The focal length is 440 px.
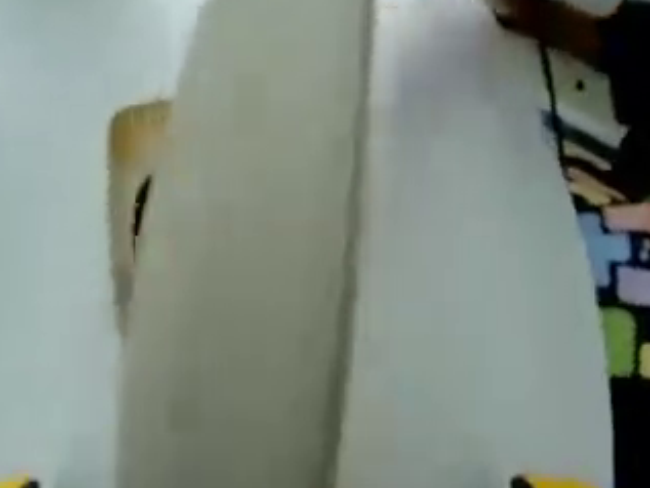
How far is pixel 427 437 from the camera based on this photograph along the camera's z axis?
0.459 feet

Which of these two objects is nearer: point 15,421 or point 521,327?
point 15,421

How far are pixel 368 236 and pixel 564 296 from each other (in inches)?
4.04

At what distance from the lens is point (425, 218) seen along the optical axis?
195mm

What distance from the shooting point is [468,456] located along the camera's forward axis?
0.453 ft

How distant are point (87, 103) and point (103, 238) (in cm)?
10.2

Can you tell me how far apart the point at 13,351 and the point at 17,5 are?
1.215 ft

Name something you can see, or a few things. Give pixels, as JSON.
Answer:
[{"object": "wooden cutlery case", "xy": [126, 195]}]

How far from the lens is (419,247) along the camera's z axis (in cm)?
18.5

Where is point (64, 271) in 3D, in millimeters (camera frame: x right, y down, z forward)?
(-106, 9, 152)

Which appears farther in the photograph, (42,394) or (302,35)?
(42,394)

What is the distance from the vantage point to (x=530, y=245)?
19.9cm

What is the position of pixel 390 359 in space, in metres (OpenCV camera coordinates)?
(0.025, 0.042, 0.155)

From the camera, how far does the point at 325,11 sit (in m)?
0.101

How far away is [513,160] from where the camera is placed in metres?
0.232

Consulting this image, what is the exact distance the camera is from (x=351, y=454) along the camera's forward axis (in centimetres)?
13.3

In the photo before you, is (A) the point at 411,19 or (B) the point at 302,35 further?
(A) the point at 411,19

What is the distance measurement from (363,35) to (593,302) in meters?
0.175
